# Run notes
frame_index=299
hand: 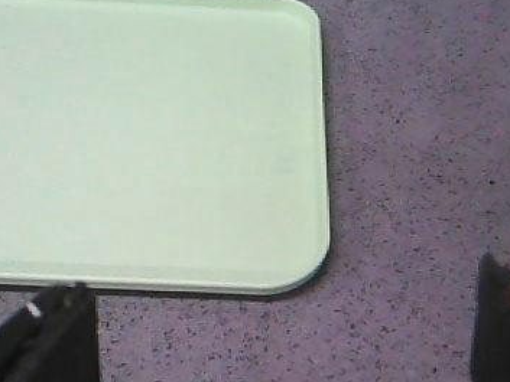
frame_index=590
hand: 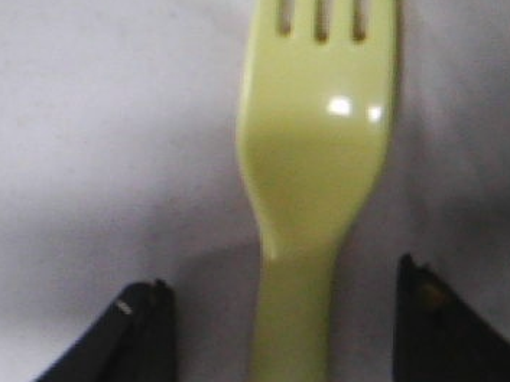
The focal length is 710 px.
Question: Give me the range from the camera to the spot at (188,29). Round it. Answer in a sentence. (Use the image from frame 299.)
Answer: The distance between the lens and the spot at (188,29) is 20 inches.

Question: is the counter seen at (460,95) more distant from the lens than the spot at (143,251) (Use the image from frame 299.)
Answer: yes

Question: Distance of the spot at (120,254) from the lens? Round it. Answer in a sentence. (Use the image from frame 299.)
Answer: The spot at (120,254) lies at roughly 14 inches from the camera.

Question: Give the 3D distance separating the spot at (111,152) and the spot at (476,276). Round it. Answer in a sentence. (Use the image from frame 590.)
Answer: distance from the spot at (111,152) to the spot at (476,276) is roughly 3 inches

